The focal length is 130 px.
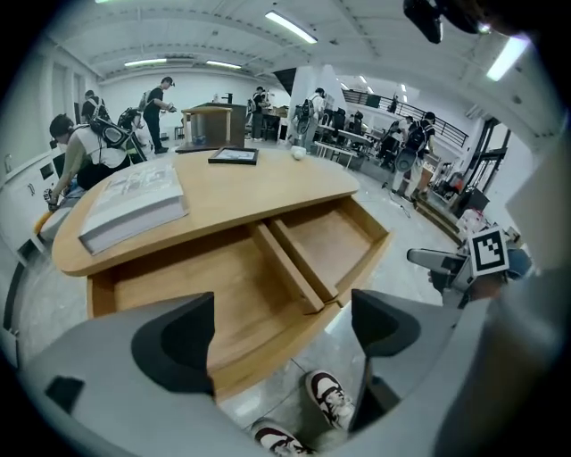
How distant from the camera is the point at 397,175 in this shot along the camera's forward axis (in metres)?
2.029

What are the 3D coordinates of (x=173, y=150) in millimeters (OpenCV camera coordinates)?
(-2396, -1689, 2186)

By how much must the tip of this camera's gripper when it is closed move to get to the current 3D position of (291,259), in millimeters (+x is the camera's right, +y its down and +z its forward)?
(6, 7, 144)

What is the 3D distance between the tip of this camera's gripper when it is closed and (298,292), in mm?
109

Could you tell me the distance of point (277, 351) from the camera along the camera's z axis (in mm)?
126

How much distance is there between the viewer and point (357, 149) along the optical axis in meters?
2.964

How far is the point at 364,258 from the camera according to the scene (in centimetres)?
32.8

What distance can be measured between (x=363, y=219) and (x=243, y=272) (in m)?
0.420

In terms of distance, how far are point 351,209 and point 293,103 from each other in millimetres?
4945

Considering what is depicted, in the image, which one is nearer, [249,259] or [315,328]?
[315,328]

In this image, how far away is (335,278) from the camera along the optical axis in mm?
291

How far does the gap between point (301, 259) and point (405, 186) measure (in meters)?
3.205

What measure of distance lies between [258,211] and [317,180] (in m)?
0.248

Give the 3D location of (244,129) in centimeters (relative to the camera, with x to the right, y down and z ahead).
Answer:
(-44.6, -112.1, 130.4)

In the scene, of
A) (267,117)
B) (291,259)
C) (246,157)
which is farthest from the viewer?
(267,117)

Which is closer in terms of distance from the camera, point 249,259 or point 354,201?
point 249,259

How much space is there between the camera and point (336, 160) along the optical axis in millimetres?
3203

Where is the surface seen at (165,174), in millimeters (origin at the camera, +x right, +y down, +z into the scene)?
(-222, -101, 194)

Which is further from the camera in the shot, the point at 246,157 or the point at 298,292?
the point at 246,157

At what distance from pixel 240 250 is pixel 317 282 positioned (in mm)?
169

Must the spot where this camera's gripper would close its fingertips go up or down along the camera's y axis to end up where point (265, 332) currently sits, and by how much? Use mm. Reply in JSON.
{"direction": "down", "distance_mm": 119}

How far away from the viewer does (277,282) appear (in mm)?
253

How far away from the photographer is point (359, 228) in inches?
17.65

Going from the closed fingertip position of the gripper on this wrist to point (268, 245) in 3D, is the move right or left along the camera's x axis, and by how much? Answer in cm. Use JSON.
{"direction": "left", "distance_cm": 3.5}

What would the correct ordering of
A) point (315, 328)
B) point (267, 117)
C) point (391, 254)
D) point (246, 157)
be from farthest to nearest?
point (267, 117) → point (391, 254) → point (246, 157) → point (315, 328)

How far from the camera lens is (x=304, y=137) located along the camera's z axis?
2969 millimetres

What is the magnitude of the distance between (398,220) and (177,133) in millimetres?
6135
